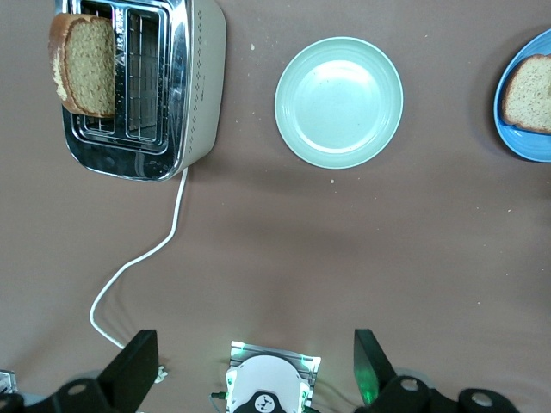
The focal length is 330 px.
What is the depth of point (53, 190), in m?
0.635
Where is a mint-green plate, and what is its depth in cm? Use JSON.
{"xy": [339, 94], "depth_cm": 52.9}
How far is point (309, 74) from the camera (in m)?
0.521
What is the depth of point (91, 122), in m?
0.407
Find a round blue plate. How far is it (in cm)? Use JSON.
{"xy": [532, 145], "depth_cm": 53.0}
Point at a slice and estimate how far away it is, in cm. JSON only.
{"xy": [527, 98], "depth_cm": 49.8}
